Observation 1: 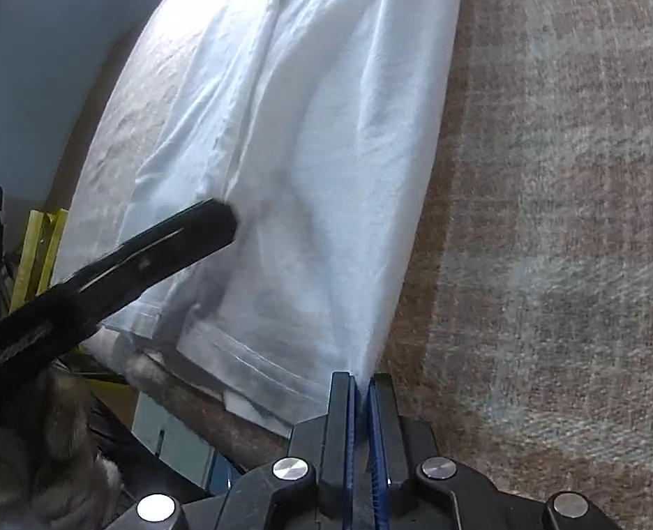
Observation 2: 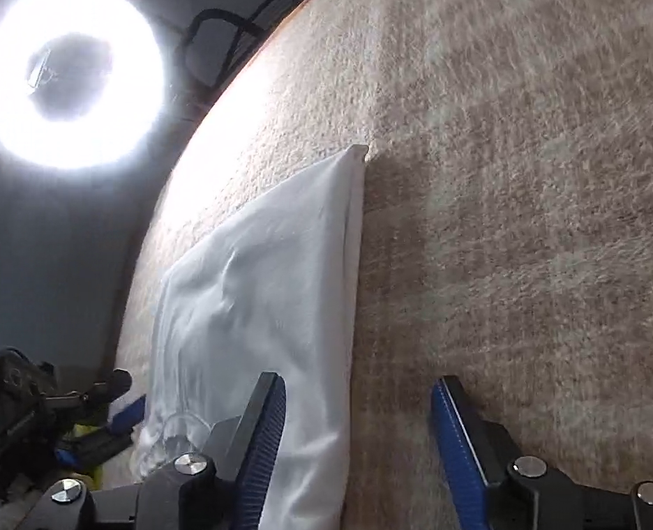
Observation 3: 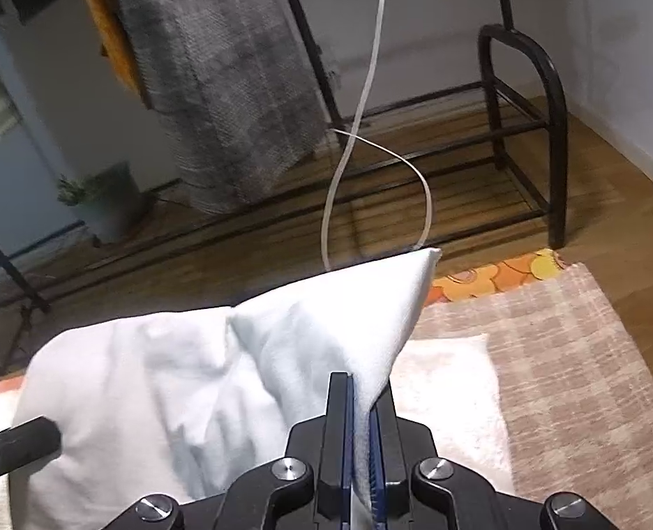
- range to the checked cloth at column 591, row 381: 23 centimetres
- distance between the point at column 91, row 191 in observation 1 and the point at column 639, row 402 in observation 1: 50 centimetres
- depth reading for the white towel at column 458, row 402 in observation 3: 20 centimetres
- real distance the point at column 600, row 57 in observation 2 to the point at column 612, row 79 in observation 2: 1 centimetre
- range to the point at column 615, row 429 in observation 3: 20 centimetres
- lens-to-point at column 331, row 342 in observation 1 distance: 13 centimetres
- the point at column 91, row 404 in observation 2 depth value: 27 centimetres
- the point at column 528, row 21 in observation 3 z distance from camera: 108 centimetres
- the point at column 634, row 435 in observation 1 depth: 7 centimetres
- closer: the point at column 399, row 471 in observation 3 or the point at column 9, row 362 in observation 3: the point at column 399, row 471 in observation 3
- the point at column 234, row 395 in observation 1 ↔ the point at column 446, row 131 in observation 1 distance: 12 centimetres
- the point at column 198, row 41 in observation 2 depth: 102 centimetres
